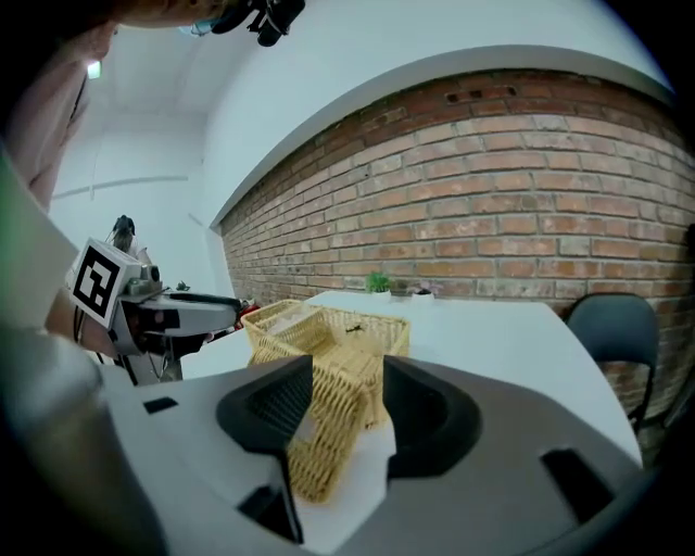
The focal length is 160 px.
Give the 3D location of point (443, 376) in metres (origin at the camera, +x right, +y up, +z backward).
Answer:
(0.044, -0.046, -0.062)

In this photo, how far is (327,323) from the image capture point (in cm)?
31.5

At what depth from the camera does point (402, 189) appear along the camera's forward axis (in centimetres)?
46.4

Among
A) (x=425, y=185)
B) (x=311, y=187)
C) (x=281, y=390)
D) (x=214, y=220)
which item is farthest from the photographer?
(x=214, y=220)

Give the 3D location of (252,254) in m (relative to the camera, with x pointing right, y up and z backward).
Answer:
(-0.746, 0.171, -1.175)

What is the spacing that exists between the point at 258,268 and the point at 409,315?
1.126 m

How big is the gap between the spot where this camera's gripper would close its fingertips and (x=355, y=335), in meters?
0.184

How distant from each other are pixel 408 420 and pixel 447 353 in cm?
24.0

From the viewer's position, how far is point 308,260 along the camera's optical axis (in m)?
0.789

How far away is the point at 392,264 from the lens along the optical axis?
0.545 metres

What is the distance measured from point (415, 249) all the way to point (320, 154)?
21.90 inches

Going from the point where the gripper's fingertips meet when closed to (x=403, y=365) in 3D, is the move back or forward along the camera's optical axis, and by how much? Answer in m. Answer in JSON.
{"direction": "back", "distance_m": 0.025}

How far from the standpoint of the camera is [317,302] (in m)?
0.616

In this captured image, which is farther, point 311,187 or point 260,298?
point 260,298

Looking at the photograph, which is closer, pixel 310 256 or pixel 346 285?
pixel 346 285

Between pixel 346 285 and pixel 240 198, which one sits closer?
pixel 346 285

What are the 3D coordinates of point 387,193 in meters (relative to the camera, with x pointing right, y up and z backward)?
(0.129, 0.270, -0.495)

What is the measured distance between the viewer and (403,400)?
74 millimetres

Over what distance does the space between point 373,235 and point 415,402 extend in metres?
0.541

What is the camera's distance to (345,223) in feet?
2.021

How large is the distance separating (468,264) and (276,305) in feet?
1.728

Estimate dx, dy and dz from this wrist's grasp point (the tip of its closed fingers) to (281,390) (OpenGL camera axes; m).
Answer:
(-0.023, 0.001, 0.044)

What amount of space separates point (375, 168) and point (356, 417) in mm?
624

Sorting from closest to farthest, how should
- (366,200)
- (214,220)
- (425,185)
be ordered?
(425,185)
(366,200)
(214,220)

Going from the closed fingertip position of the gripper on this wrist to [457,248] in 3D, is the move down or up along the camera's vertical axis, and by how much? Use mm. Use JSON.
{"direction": "up", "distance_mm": 134}

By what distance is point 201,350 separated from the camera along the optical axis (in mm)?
326

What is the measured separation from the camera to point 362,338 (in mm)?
275
